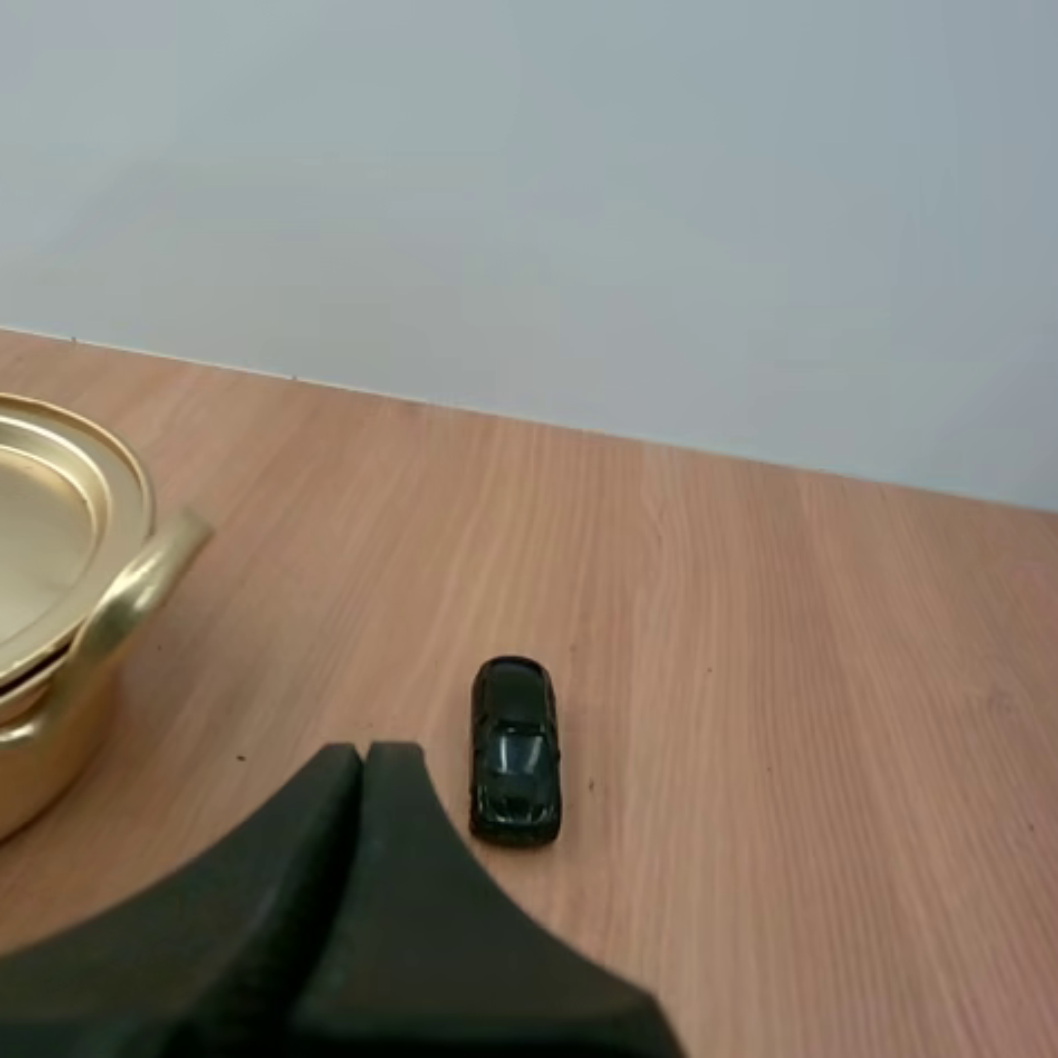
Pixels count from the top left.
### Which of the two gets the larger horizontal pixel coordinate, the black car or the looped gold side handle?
the black car

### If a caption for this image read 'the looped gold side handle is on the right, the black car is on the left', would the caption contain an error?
yes

